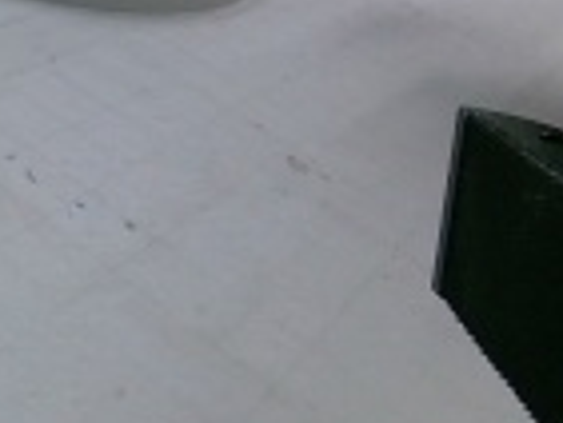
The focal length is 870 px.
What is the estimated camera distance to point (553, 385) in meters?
0.10

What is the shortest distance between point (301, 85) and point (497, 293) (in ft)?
0.80

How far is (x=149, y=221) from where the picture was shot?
9.44 inches

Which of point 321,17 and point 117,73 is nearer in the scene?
point 117,73

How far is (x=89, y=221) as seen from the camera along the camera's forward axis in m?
0.23

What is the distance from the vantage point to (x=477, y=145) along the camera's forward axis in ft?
0.35

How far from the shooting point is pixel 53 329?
0.20m

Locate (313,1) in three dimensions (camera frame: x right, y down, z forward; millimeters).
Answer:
(14, -99, 415)

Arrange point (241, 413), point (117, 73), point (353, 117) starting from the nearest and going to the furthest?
point (241, 413), point (117, 73), point (353, 117)

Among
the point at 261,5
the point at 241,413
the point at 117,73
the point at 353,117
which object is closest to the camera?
the point at 241,413

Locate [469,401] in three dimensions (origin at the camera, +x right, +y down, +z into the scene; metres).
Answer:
(0.044, 0.046, 0.235)

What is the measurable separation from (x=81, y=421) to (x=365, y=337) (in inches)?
3.33

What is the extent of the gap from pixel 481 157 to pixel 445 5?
1.266ft

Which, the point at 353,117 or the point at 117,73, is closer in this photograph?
the point at 117,73

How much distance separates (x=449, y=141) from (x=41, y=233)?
17.9 cm

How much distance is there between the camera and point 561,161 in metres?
0.10

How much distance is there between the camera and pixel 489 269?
0.10 meters

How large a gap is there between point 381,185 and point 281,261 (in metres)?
0.07

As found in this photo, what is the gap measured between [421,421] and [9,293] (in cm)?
10.1

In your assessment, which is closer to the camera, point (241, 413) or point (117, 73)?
point (241, 413)

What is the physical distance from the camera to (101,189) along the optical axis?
0.797 feet

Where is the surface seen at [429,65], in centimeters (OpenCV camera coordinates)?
(6.2, -6.4, 39.9)

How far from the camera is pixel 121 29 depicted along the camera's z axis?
32.3 centimetres
